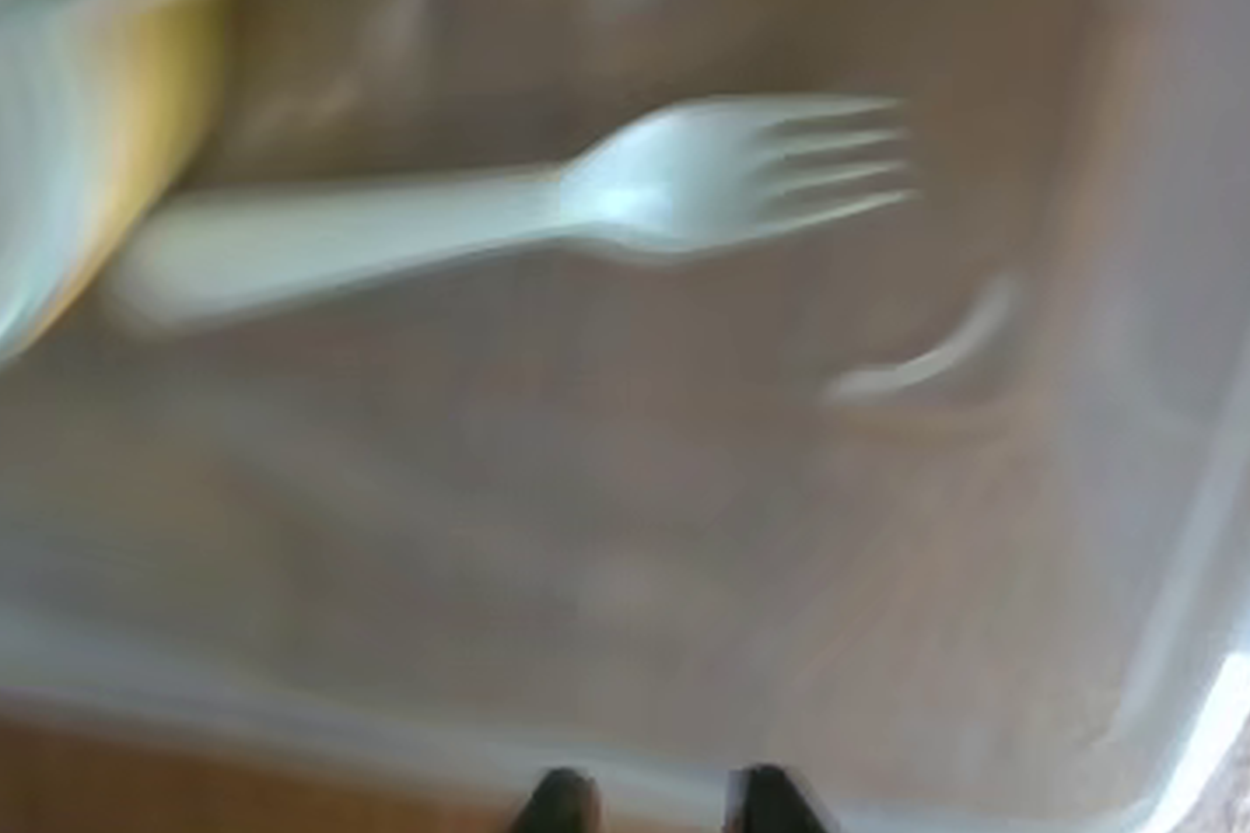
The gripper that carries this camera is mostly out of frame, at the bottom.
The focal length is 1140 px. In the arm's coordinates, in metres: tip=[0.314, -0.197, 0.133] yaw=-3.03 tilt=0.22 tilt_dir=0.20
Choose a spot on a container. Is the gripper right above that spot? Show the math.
Container: pixel (870, 505)
Spot straight below the gripper: (835, 276)
Offset right in the picture ≈ 0.010 m
Offset up in the picture ≈ -0.050 m
Picture right, in the arm's axes = (cos(yaw), sin(yaw)) = (cos(-3.03), sin(-3.03)) = (-0.994, -0.111)
Picture up, in the arm's axes = (-sin(yaw), cos(yaw)) = (0.111, -0.994)
Move = offset right × picture right + offset up × picture up = 0.010 × (-0.994, -0.111) + (-0.050) × (0.111, -0.994) = (-0.015, 0.049) m
New position = tip + move = (0.314, -0.197) + (-0.015, 0.049) = (0.299, -0.148) m
Length of the move = √((-0.015)² + 0.049²) = 0.051 m
Lined up (within 0.02 m)? 0.051 ≥ 0.02, so no
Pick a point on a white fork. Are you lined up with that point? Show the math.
White fork: pixel (730, 173)
Spot straight below the gripper: (835, 276)
Offset right in the picture ≈ -0.021 m
Offset up in the picture ≈ 0.018 m
Picture right, in the arm's axes = (cos(yaw), sin(yaw)) = (cos(-3.03), sin(-3.03)) = (-0.994, -0.111)
Picture up, in the arm's axes = (-sin(yaw), cos(yaw)) = (0.111, -0.994)
Move = offset right × picture right + offset up × picture up = -0.021 × (-0.994, -0.111) + 0.018 × (0.111, -0.994) = (0.023, -0.016) m
New position = tip + move = (0.314, -0.197) + (0.023, -0.016) = (0.337, -0.213) m
Length of the move = √(0.023² + (-0.016)²) = 0.028 m
Lined up (within 0.02 m)? 0.028 ≥ 0.02, so no
